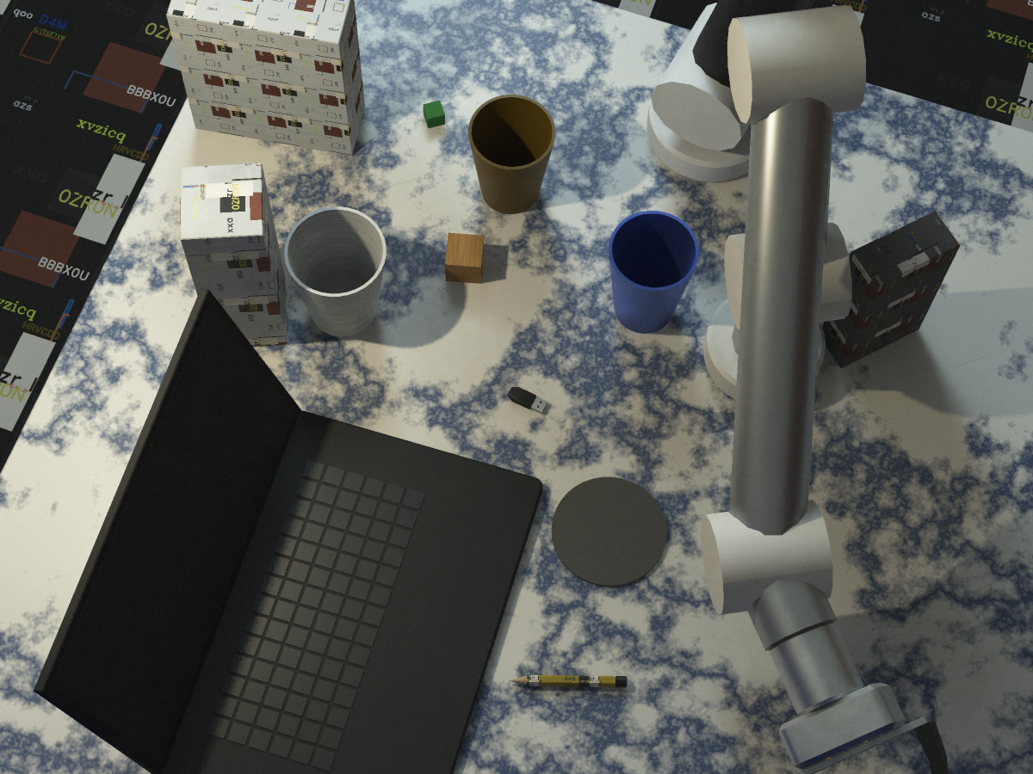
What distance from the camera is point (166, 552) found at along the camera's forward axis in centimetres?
155.4

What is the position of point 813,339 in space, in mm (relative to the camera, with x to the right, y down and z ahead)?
(240, -39, 1526)

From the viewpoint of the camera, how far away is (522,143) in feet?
5.990

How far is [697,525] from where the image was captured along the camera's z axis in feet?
5.622

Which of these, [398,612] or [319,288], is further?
[319,288]

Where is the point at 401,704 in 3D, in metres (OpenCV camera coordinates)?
(-0.099, 0.274, 1.629)

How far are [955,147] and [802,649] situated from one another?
61.1 cm

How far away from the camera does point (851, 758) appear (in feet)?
5.346

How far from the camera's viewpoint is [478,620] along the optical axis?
1.661 metres

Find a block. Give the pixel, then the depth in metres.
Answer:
(464, 258), 1.781 metres

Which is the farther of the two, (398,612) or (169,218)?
(169,218)

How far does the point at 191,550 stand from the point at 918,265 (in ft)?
2.192

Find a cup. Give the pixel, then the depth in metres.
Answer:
(337, 266), 1.787 metres

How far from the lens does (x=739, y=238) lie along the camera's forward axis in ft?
5.296

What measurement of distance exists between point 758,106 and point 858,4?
1539mm

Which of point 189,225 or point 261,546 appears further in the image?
point 261,546

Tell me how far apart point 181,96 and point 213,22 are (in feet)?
3.870

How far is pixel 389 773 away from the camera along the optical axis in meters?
1.605

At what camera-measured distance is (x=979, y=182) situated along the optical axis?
1.864 meters
